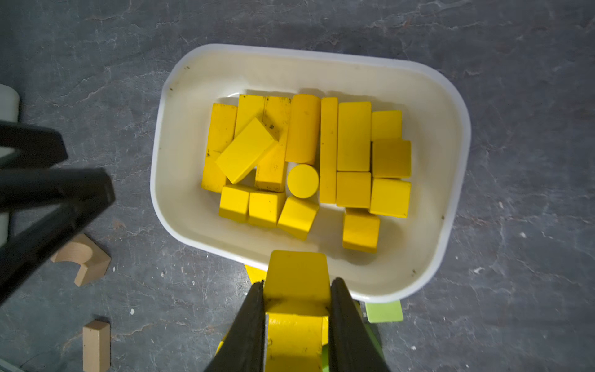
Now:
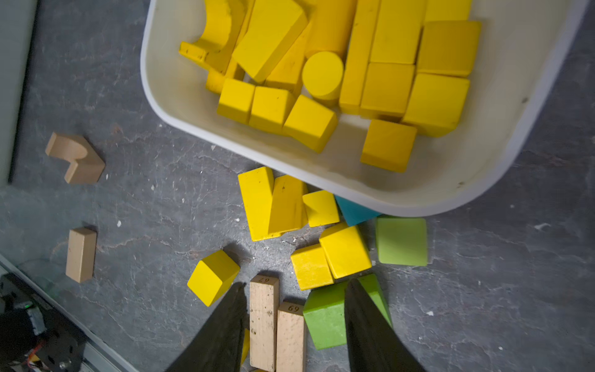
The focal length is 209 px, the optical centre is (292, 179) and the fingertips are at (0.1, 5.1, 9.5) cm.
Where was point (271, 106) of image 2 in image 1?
[265, 208]
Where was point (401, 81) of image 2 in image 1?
[363, 184]
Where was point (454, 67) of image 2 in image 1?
[399, 173]
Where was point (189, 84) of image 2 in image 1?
[189, 189]
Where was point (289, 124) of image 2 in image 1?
[282, 222]
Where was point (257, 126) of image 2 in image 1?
[255, 223]
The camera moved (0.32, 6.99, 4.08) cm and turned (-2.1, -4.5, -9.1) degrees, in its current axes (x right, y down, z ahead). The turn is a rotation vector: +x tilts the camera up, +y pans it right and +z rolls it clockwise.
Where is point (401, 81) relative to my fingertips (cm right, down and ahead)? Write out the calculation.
In image 1: (363, 184)
Lens distortion: small
Without the rotation = (363, 184) rotated by (2.1, 4.5, 9.1) degrees = (381, 189)
Parallax in y = 189 − 81 = 108 px
Pixels from centre = 189 − 179 = 10 px
Depth = (focal length × move down − pixels from centre × move ahead) ÷ parallax = (209 × 6.99 − 10 × 4.08) ÷ 108 = (1460.91 − 40.8) ÷ 108 = 1420.11 ÷ 108 = 13.1 cm
Right of the camera ≈ 6.9 cm
Down from the camera ≈ -5.7 cm
Offset = (right, down, depth) − fingertips = (6.9, -5.7, 13.1) − (0.1, 5.1, 9.5) = (6.8, -10.8, 3.6) cm
Would the fingertips close on that exact spot? no
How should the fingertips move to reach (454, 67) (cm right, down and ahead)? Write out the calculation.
In image 1: (399, 173)
Lens distortion: small
Without the rotation = (399, 173) rotated by (2.1, 4.5, 9.1) degrees = (421, 184)
Parallax in y = 184 − 67 = 117 px
Pixels from centre = 184 − 179 = 5 px
Depth = (focal length × move down − pixels from centre × move ahead) ÷ parallax = (209 × 6.99 − 5 × 4.08) ÷ 117 = (1460.91 − 20.4) ÷ 117 = 1440.51 ÷ 117 = 12.3 cm
Right of the camera ≈ 9.6 cm
Down from the camera ≈ -6.2 cm
Offset = (right, down, depth) − fingertips = (9.6, -6.2, 12.3) − (0.1, 5.1, 9.5) = (9.5, -11.3, 2.8) cm
Would the fingertips close on that exact spot? no
